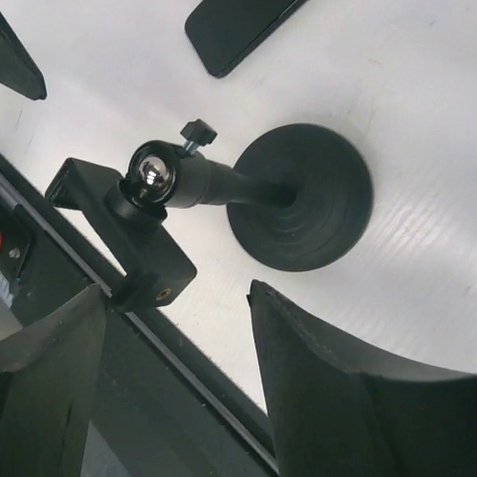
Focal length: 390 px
Sideways distance, fingertips to the tilted cradle at pixel [128, 238]?

Left 0.7 inches.

For alignment with the phone at pixel [244, 30], is a rightward move of the end effector required? Reply YES or NO.

YES.

How far away is the stand at pixel [301, 199] from the hand's fingertips?

Around 6.8 inches.

